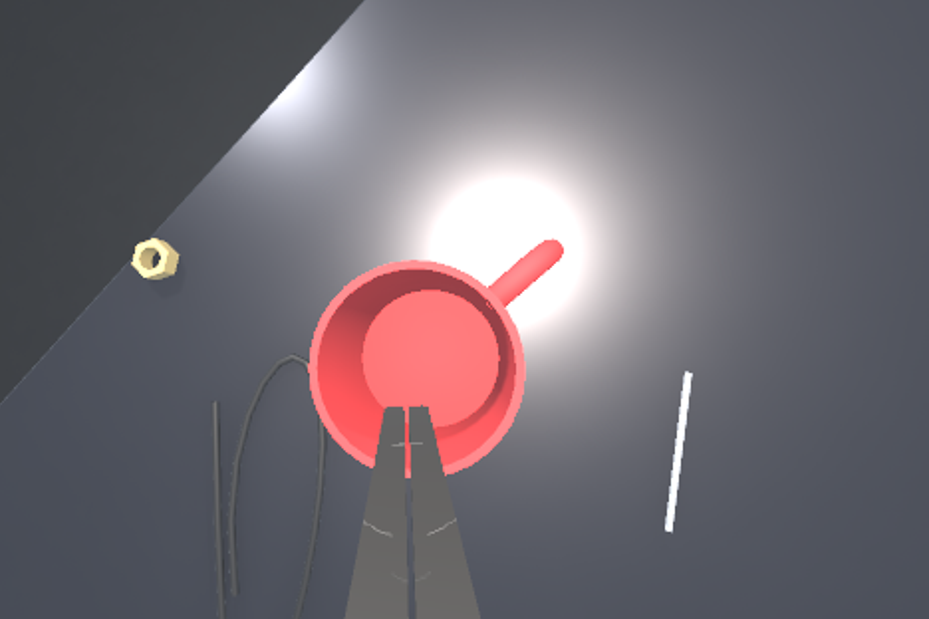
[request] In the image from the wrist camera, what shift lines the gripper up on the driver bit near x=677, y=453? A rough figure will do.
[reply] Right: 13cm / down: 9cm.
[request] Should you shift left or right to be lined up with the mug near x=423, y=356?
[reply] Right.
[request] My fingers need to get to point x=886, y=435. Left or right, up or down, forward or back, by how much each? A rough figure will do.
[reply] Right: 22cm / down: 8cm / forward: 10cm.
